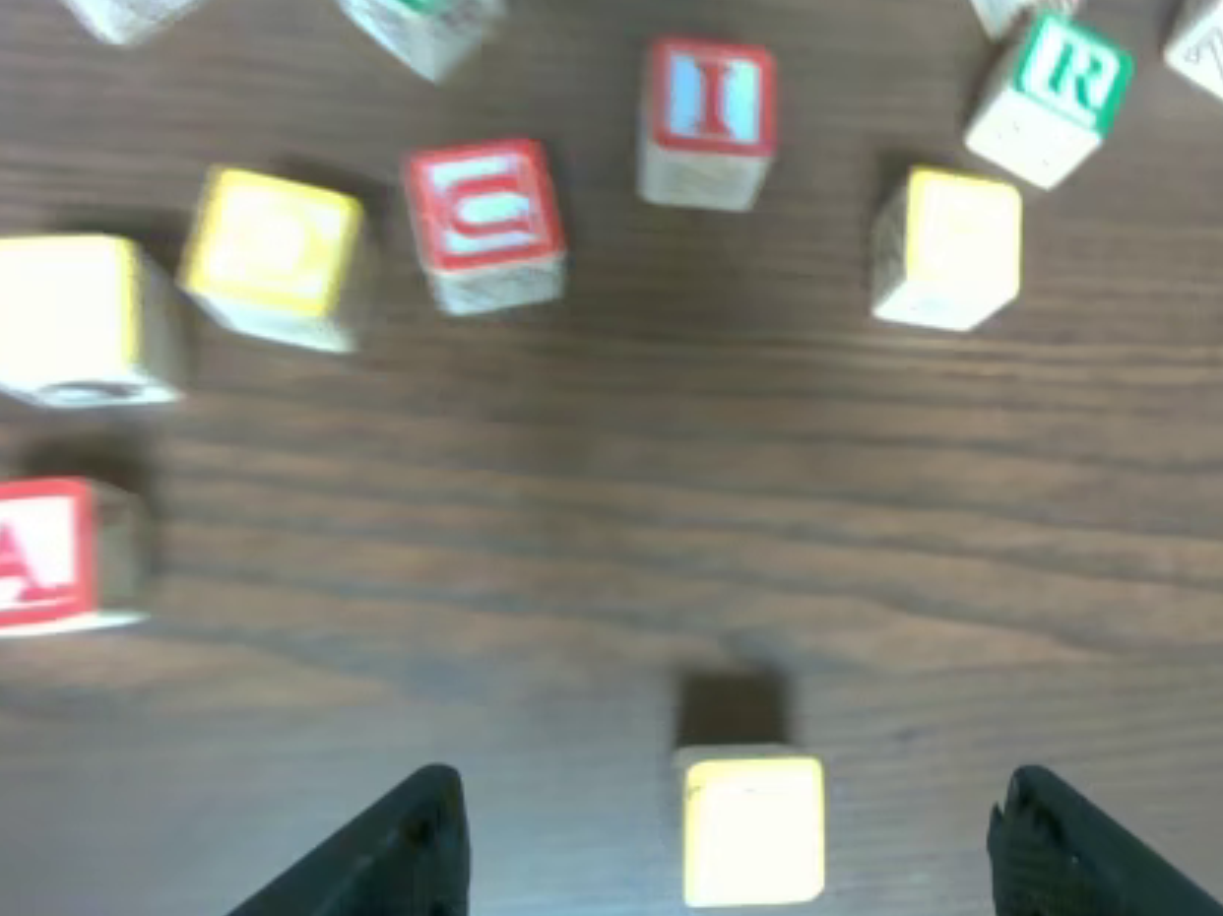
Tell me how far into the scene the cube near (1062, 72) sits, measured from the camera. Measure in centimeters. Somewhere near 25.6 cm.
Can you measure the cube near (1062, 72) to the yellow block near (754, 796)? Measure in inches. Somewhere around 8.0 in.
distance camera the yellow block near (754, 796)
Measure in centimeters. Roughly 21.4 cm from the viewpoint.
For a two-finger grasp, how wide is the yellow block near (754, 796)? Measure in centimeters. About 3.1 cm across.
